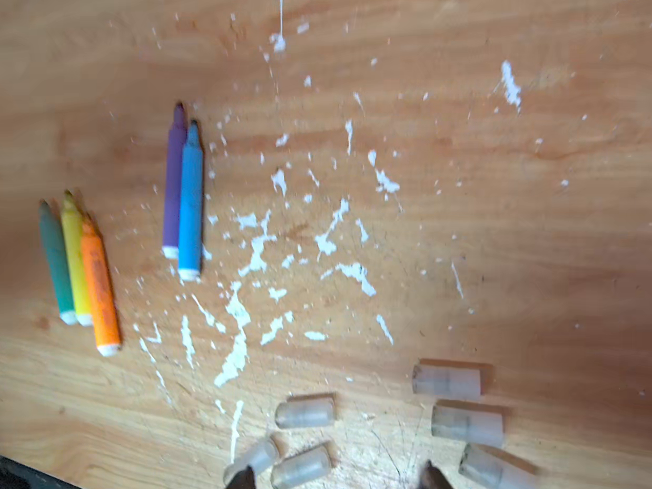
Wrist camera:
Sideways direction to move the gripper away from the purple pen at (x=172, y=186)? Right.
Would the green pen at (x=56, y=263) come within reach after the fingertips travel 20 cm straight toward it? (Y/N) N.
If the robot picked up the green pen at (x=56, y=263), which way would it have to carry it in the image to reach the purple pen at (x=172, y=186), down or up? Up.
